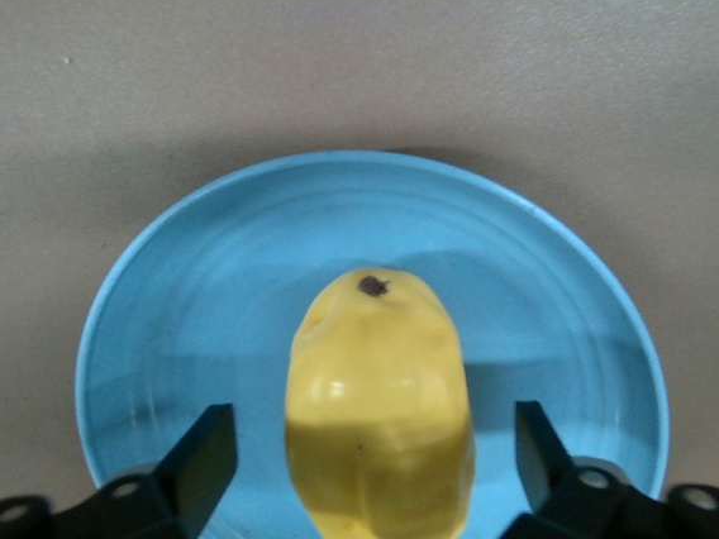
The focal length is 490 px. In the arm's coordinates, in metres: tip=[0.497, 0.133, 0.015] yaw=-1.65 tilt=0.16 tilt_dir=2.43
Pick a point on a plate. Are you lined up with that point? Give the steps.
Plate: pixel (198, 310)
Going straight down, the gripper lands at: (375, 415)
Offset right in the image: about -0.064 m
Offset up in the image: about 0.032 m
Image right, in the arm's axes = (cos(yaw), sin(yaw)) = (cos(-1.65), sin(-1.65)) = (-0.079, -0.997)
Image up, in the arm's axes = (-sin(yaw), cos(yaw)) = (0.997, -0.079)
Move = offset right * image right + offset up * image up = -0.064 * (-0.079, -0.997) + 0.032 * (0.997, -0.079) = (0.037, 0.061) m
Target = tip + move = (0.497, 0.133) + (0.037, 0.061) = (0.534, 0.194) m
Distance to move = sqrt(0.037^2 + 0.061^2) = 0.071 m
Lined up (within 0.02 m)? 0.071 >= 0.02, so no
